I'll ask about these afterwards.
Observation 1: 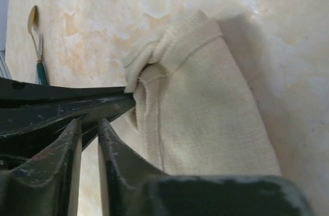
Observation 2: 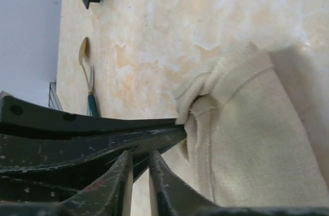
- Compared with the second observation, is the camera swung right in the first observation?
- yes
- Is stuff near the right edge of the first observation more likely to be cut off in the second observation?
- yes
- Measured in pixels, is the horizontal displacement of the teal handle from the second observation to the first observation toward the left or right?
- left
